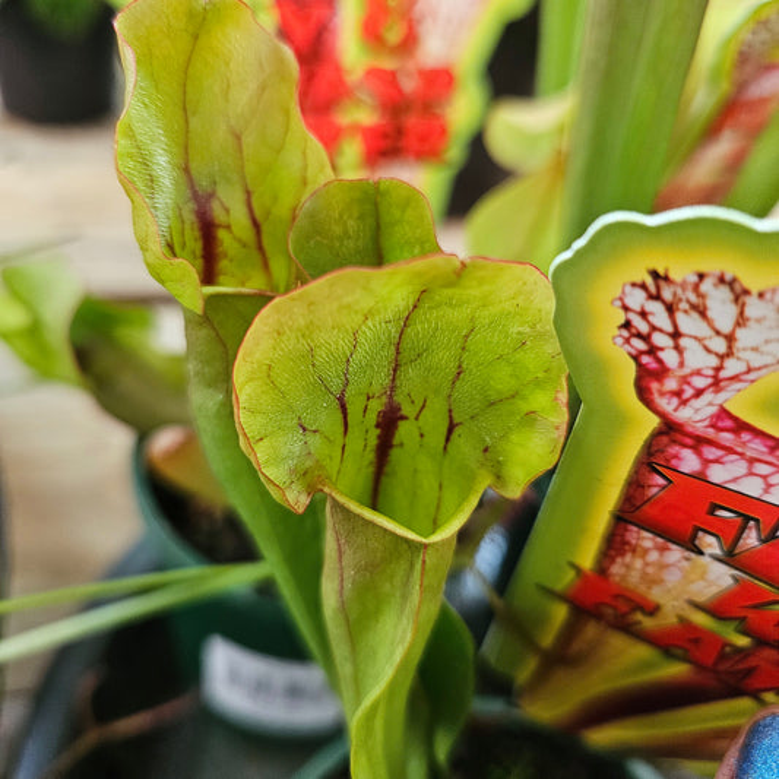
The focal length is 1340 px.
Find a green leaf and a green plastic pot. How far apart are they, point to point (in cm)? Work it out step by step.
Green leaf: at (401, 453), depth ≈ 25.2 cm
Green plastic pot: at (238, 643), depth ≈ 36.8 cm
Difference across the image ≈ 7.2 cm
Depth difference = 36.8 - 25.2 = 11.6 cm
Straight-line distance = sqrt(difference across the image^2 + depth difference^2) = sqrt(7.2^2 + 11.6^2) = 13.7 cm
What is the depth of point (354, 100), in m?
0.382
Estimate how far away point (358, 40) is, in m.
0.372
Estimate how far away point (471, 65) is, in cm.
39.2
